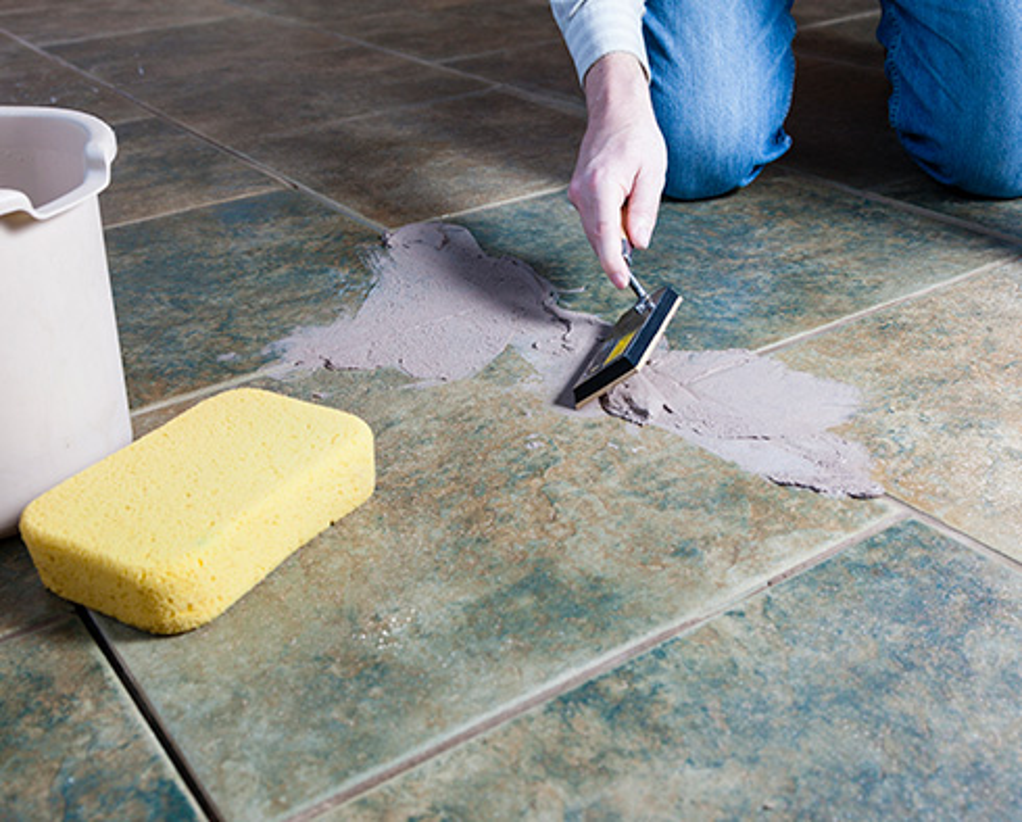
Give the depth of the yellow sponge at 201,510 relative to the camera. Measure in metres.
about 0.850 m
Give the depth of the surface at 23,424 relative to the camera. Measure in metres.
about 0.873 m
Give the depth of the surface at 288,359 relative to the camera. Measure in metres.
about 1.058 m
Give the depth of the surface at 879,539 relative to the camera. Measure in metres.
about 0.887 m
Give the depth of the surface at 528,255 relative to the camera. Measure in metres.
about 1.190 m
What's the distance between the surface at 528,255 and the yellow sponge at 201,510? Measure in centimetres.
about 41.6 cm
